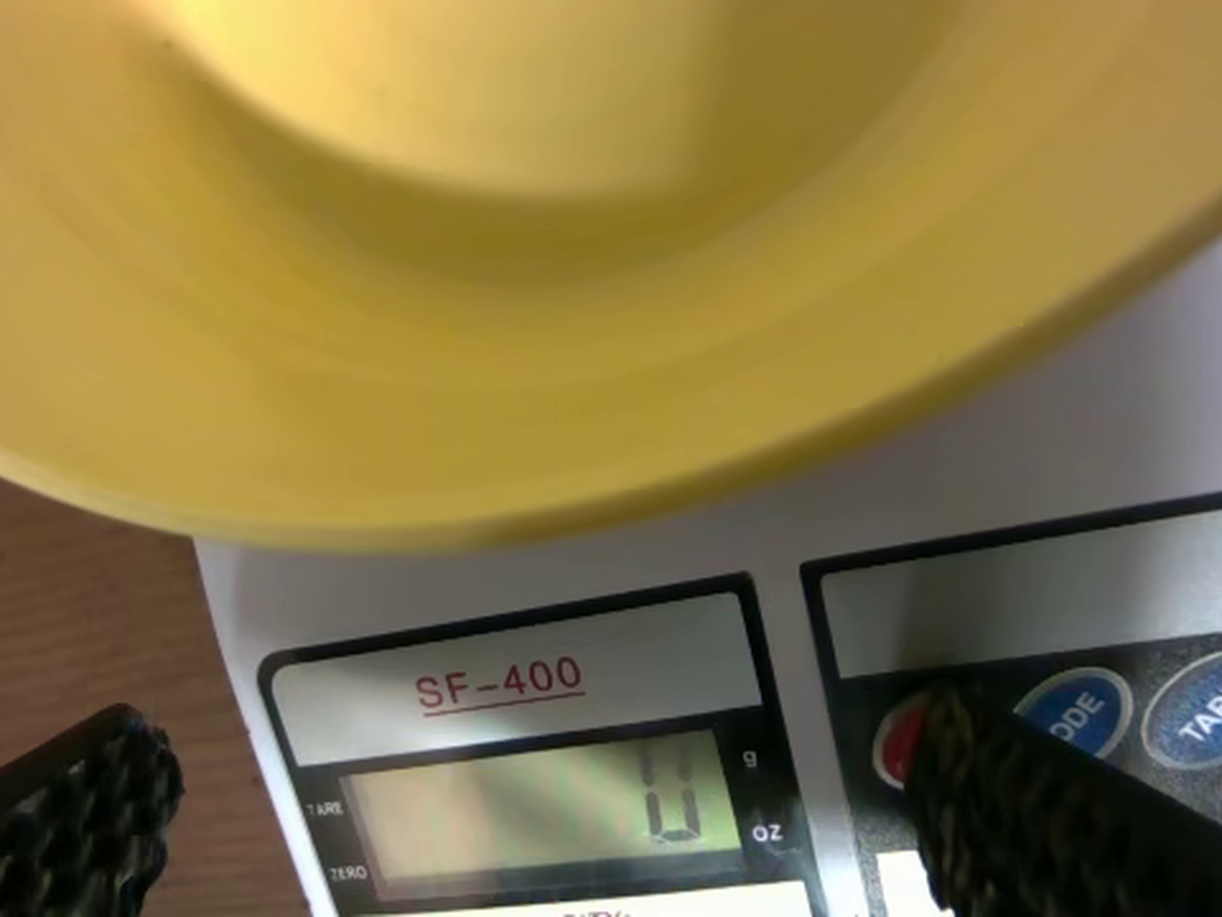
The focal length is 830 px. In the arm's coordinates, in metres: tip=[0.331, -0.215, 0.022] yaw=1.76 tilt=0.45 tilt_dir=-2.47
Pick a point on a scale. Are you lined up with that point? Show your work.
Scale: at (482, 574)
Going straight down, the gripper lands at: (552, 720)
Offset right in the image: about -0.009 m
Offset up in the image: about 0.019 m
Image right, in the arm's axes = (cos(yaw), sin(yaw)) = (cos(1.76), sin(1.76)) = (-0.188, 0.982)
Image up, in the arm's axes = (-sin(yaw), cos(yaw)) = (-0.982, -0.188)
Move = offset right * image right + offset up * image up = -0.009 * (-0.188, 0.982) + 0.019 * (-0.982, -0.188) = (-0.017, -0.012) m
Goal = tip + move = (0.331, -0.215) + (-0.017, -0.012) = (0.314, -0.227) m
Length of the move = sqrt((-0.017)^2 + (-0.012)^2) = 0.021 m
Lined up (within 0.02 m)? 0.021 >= 0.02, so no
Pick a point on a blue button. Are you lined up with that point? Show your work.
Blue button: at (1215, 706)
Going straight down, the gripper lands at: (552, 720)
Offset right in the image: about 0.074 m
Offset up in the image: about 0.008 m
Image right, in the arm's axes = (cos(yaw), sin(yaw)) = (cos(1.76), sin(1.76)) = (-0.188, 0.982)
Image up, in the arm's axes = (-sin(yaw), cos(yaw)) = (-0.982, -0.188)
Move = offset right * image right + offset up * image up = 0.074 * (-0.188, 0.982) + 0.008 * (-0.982, -0.188) = (-0.022, 0.071) m
Goal = tip + move = (0.331, -0.215) + (-0.022, 0.071) = (0.309, -0.144) m
Length of the move = sqrt((-0.022)^2 + 0.071^2) = 0.074 m
Lined up (within 0.02 m)? 0.074 >= 0.02, so no
